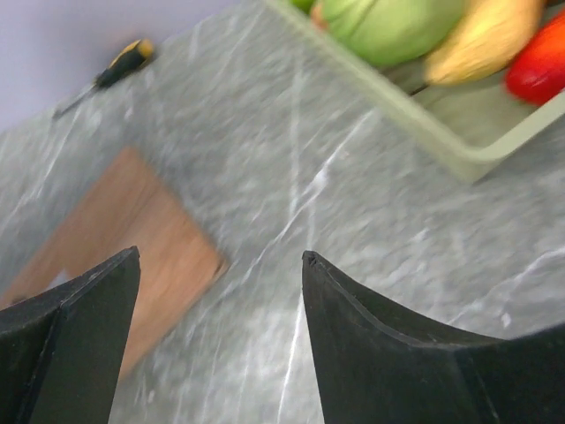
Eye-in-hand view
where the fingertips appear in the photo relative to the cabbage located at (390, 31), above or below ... Below.
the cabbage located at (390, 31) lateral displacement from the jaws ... 11.4 centimetres right.
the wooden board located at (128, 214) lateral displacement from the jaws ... 12.1 centimetres left.
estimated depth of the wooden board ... 46.2 centimetres.
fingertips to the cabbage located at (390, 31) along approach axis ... 18.1 centimetres.
